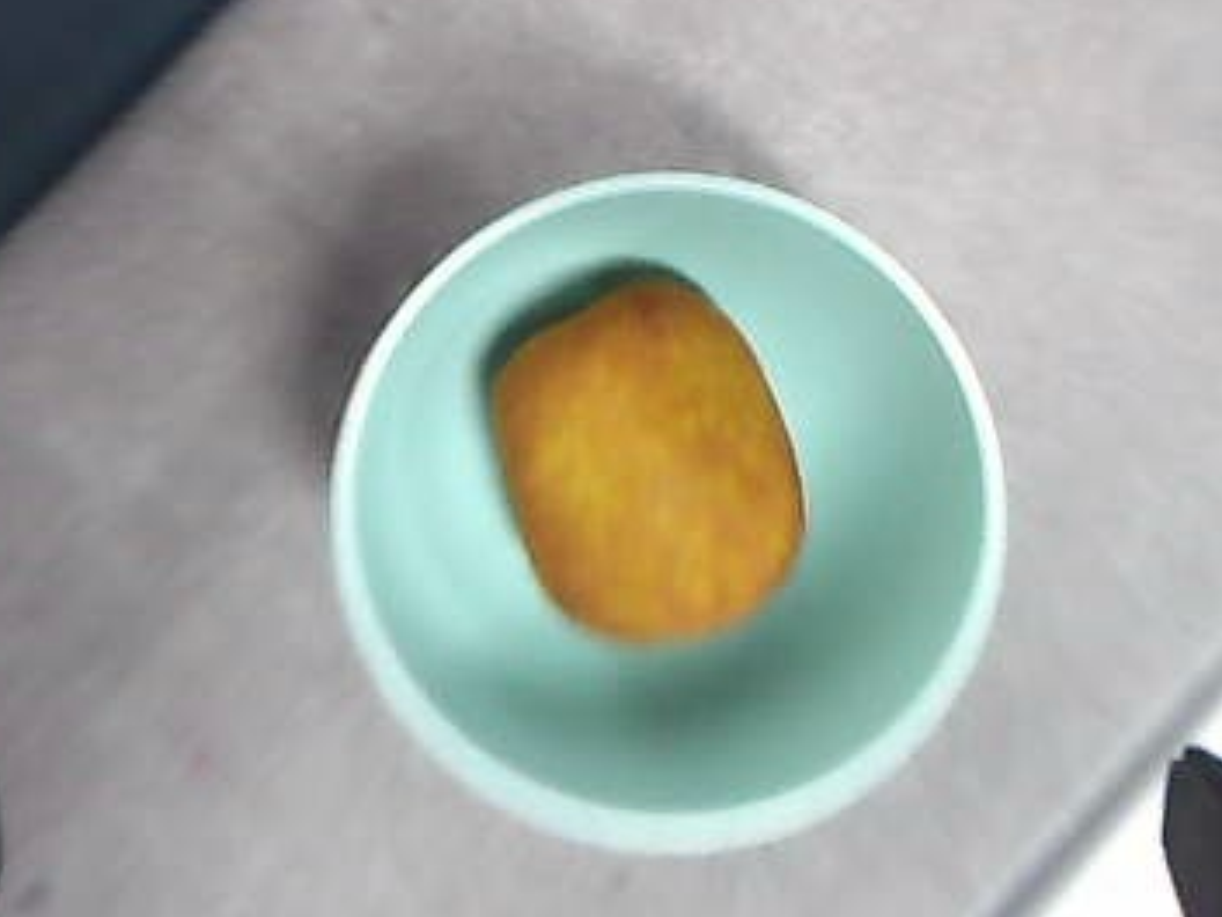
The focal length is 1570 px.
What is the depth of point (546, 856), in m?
0.335
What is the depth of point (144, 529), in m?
0.330
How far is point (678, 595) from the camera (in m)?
0.298
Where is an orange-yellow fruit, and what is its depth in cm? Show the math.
Pixel: (637, 411)
Endpoints: (594, 303), (703, 633)
Span in pixels = √((703 - 594)² + (633 - 303)²) = 348 px
Real span ≈ 6.6 cm
Depth = focal length · real span / span in pixels = 1570 · 6.6 / 348 = 29.8 cm
